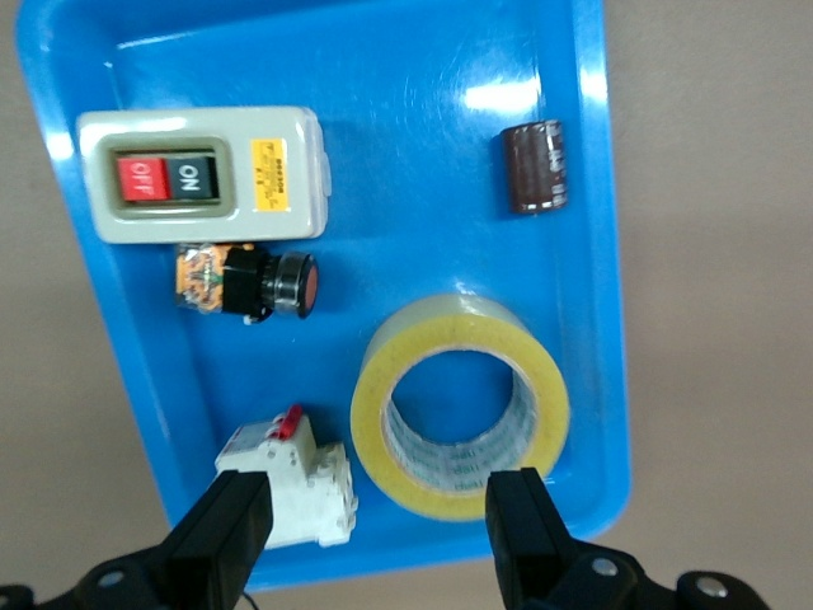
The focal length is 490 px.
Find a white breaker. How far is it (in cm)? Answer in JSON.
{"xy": [286, 489], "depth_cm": 26.8}
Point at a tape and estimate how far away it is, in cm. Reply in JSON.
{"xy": [438, 332], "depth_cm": 23.6}
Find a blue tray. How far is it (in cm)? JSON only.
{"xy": [419, 126], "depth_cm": 25.8}
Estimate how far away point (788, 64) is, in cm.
25.4
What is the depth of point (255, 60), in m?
0.249
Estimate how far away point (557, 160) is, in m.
0.239
